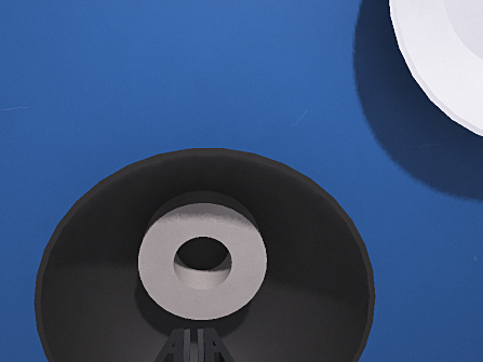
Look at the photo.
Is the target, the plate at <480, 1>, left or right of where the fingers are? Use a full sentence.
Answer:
Measured against the claw, the plate at <480, 1> lies right.
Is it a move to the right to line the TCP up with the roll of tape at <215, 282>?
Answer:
yes
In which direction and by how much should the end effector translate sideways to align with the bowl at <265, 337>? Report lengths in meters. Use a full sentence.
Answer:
Taken left-right from the claw, the bowl at <265, 337> is located 0.04 m right.
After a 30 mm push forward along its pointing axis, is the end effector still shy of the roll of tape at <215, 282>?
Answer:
yes
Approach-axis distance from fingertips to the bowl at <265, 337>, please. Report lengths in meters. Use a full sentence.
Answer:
The fingertips would draw level with the bowl at <265, 337> after a forward move of 0.07 m.
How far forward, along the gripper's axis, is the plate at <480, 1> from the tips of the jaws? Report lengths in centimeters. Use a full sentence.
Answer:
In the gripper's forward direction, the gap from the tips to the plate at <480, 1> measures 7 cm.
